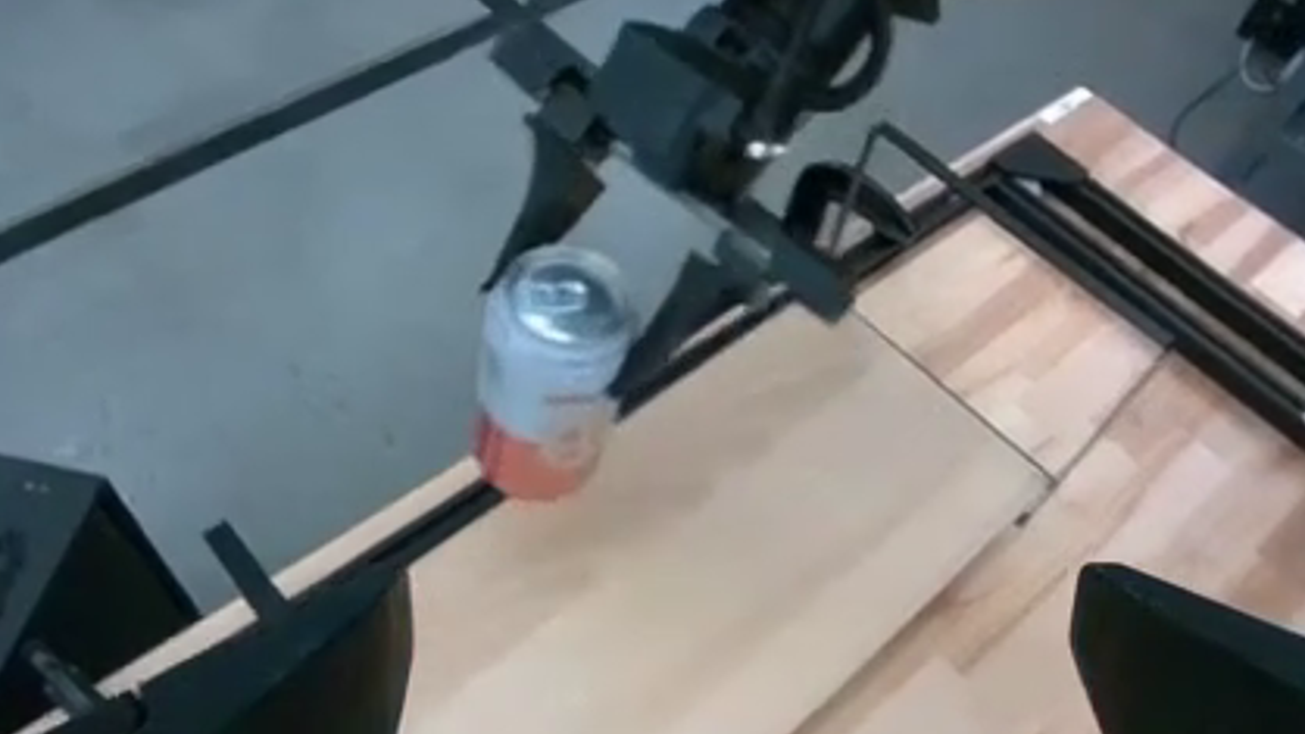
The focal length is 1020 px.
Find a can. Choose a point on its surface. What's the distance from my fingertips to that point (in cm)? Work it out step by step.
Where the fingertips would meet: at (746, 614), depth ~ 11.0 cm
Can: at (557, 304), depth ~ 42.5 cm
Ahead = object depth - fingertip depth = 42.5 - 11.0 = 31.5 cm
Right of the fingertips ~ -5.0 cm
Down from the fingertips ~ -7.5 cm
Distance = sqrt(ahead**2 + right**2 + down**2) = sqrt(31.5**2 + (-5.0)**2 + (-7.5)**2) = 32.8 cm
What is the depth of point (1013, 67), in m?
2.174
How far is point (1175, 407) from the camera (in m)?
0.708
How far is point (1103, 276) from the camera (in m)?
0.744
